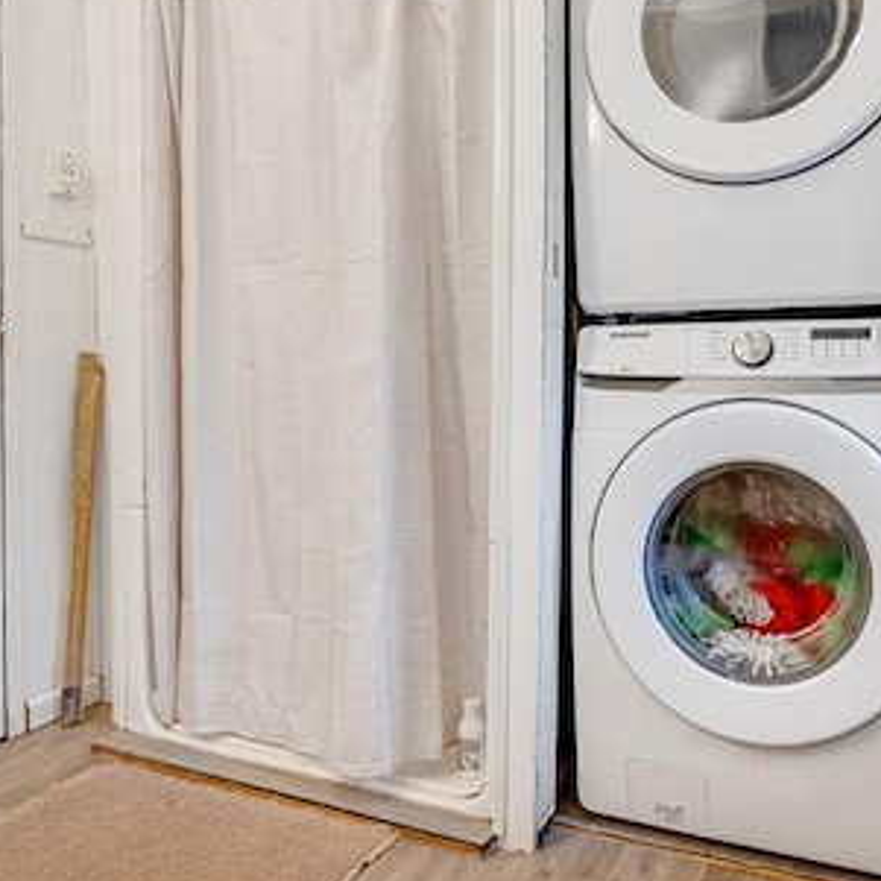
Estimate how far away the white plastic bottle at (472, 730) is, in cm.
173.8
